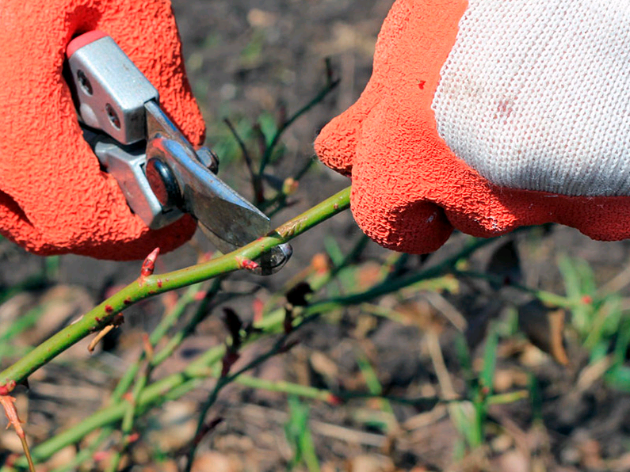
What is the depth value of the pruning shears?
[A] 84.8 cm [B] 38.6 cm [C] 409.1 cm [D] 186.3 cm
[B]
